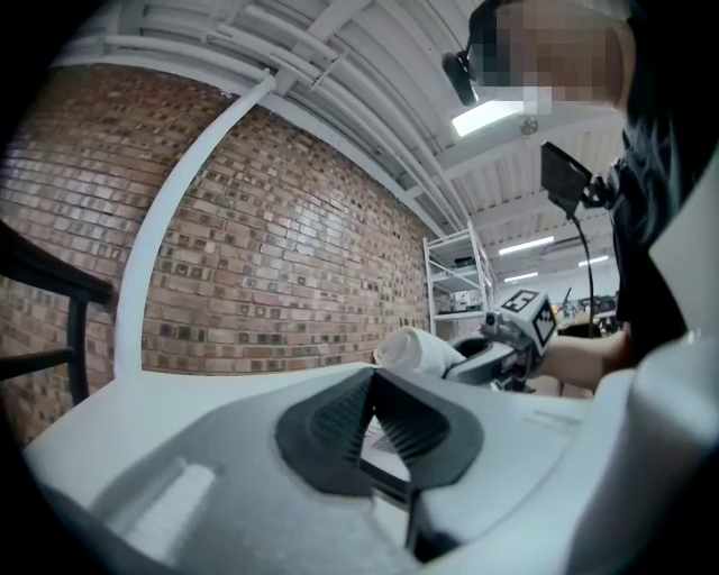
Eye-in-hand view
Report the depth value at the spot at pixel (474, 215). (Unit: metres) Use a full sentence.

The range from the camera to the spot at pixel (474, 215) is 2.780 m.

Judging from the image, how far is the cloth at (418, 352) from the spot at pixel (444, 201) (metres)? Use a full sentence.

The distance of the cloth at (418, 352) from the spot at pixel (444, 201) is about 2.523 m.

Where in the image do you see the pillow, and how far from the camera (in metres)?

There isn't a pillow in this view.

